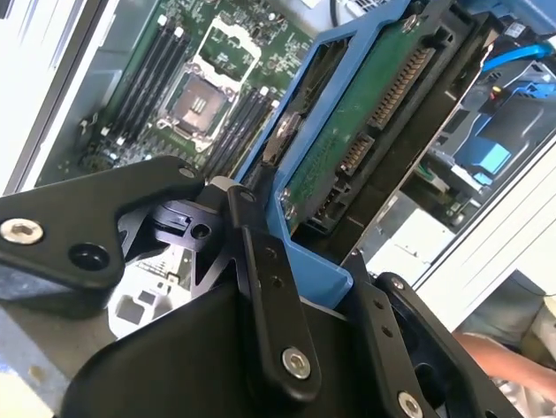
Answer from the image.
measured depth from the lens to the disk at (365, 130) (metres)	0.118
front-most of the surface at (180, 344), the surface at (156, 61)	surface at (180, 344)
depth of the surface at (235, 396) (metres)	0.064
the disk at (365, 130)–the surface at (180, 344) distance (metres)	0.087
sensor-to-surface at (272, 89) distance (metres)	0.454
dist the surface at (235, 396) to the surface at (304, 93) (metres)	0.155
